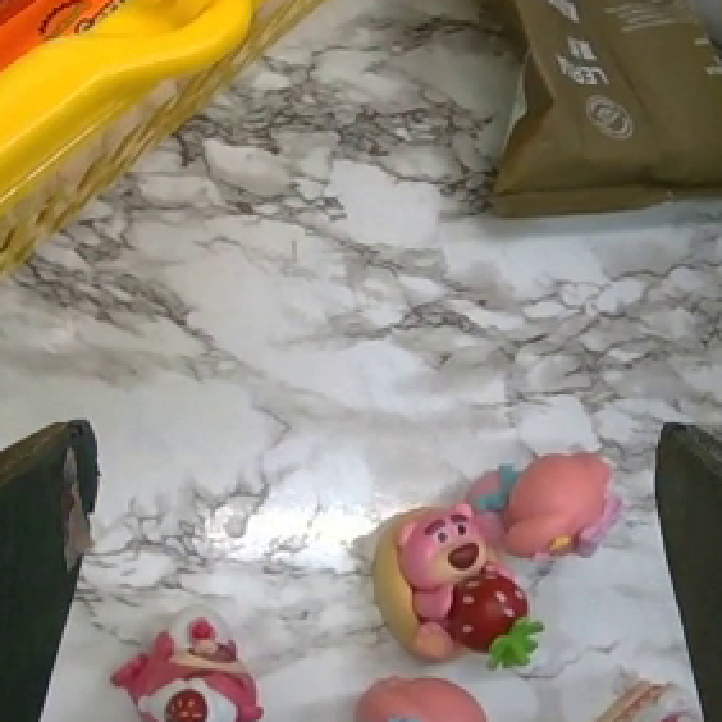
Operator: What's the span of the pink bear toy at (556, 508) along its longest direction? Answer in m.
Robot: Lengthwise, the pink bear toy at (556, 508) comes in at around 0.065 meters.
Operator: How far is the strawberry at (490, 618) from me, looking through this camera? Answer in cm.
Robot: The distance from the camera to the strawberry at (490, 618) is 37.6 centimeters.
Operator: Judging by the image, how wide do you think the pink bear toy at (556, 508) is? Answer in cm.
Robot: Measured across, the pink bear toy at (556, 508) comes to 4.0 centimeters.
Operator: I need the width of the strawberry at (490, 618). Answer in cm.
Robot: The width of the strawberry at (490, 618) is 3.7 centimeters.
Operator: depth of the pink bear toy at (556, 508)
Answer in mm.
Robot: Seen from the camera, the pink bear toy at (556, 508) lies at a depth of 401 millimeters.
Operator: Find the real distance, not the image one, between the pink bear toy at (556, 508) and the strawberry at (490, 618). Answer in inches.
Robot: Going straight from the pink bear toy at (556, 508) to the strawberry at (490, 618) covers 2.1 inches.
